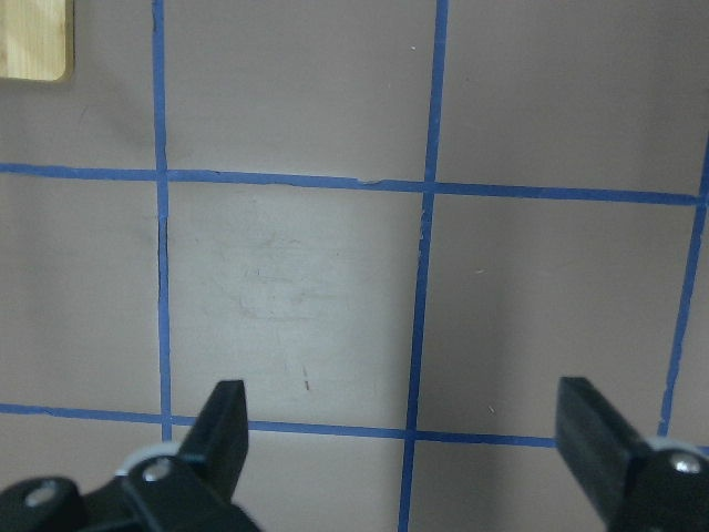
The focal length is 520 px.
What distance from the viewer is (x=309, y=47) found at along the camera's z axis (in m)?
0.441

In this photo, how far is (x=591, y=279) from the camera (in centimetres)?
47.0

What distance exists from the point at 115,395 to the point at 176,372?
0.066 metres

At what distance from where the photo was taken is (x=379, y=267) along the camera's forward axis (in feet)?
1.555

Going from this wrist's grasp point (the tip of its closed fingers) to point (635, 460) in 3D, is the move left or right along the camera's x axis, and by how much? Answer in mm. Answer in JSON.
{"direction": "right", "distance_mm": 44}

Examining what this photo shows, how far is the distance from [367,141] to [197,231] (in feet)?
0.570

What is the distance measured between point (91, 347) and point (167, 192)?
0.170m

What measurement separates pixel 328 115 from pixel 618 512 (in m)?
0.410

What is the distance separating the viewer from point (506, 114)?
446mm

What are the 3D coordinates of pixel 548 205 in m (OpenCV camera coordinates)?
(0.164, -0.052, 0.459)

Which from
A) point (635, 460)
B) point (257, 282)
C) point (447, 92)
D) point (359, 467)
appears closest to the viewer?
point (635, 460)

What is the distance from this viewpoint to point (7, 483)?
527mm

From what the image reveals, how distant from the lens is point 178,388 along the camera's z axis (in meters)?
0.502

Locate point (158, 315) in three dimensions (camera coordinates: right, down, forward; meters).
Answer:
(-0.193, 0.048, 0.489)

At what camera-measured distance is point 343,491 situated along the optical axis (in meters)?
0.517

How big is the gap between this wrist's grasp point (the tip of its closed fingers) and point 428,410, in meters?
0.358

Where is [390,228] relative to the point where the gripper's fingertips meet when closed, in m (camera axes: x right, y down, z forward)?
(0.013, -0.071, 0.308)

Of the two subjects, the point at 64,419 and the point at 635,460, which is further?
the point at 64,419

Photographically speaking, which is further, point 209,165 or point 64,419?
point 64,419

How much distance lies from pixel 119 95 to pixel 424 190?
281mm

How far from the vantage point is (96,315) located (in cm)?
49.1

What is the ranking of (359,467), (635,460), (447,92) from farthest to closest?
(359,467) → (447,92) → (635,460)

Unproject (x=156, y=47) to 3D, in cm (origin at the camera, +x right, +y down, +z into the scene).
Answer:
(-17.8, -18.7, 44.4)

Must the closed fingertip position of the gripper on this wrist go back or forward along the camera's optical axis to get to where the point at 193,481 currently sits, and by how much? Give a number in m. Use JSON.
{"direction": "back", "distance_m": 0.062}

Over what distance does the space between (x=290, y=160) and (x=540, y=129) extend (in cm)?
21.8

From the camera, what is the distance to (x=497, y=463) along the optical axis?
506mm

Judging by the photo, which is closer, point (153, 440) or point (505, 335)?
point (505, 335)
